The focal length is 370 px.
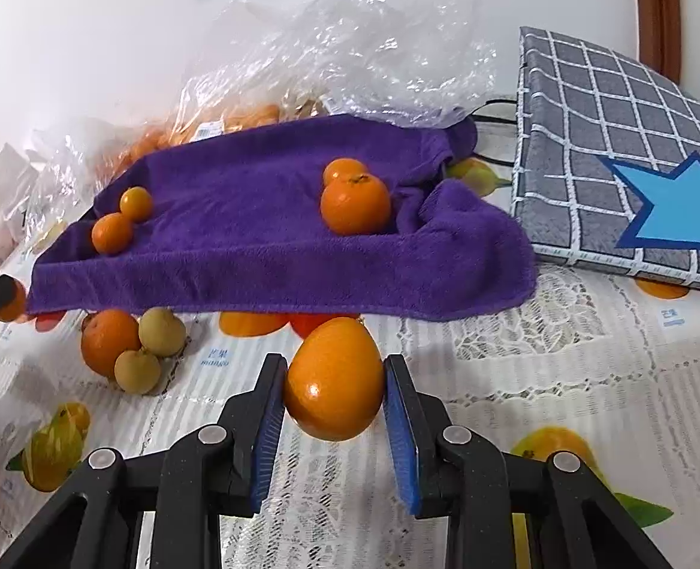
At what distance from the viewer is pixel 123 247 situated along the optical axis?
27.7 centimetres

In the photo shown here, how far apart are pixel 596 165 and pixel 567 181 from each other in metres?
0.043

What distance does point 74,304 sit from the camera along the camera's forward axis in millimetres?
238

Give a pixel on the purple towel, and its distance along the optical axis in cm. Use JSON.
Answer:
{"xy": [268, 247], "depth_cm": 18.5}

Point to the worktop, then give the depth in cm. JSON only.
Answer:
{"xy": [597, 391], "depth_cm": 13.0}

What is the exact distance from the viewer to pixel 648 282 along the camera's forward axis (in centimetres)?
16.0

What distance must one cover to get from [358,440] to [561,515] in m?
0.098

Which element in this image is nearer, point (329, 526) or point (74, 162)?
point (329, 526)

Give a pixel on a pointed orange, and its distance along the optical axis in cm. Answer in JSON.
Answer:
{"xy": [335, 379], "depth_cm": 10.2}

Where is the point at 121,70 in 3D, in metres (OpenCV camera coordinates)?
(-0.382, -0.358, 0.453)

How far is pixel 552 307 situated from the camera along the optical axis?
167 millimetres

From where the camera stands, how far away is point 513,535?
0.161ft

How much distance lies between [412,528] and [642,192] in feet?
0.805

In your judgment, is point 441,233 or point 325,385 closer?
point 325,385

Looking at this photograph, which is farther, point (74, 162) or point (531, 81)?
point (74, 162)

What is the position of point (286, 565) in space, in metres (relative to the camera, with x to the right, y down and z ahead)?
(-0.022, 0.102, 0.103)

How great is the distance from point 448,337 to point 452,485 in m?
0.108

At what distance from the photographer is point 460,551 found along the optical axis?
0.047 m

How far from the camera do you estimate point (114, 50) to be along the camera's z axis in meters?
0.426

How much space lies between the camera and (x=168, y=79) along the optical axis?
46.9cm
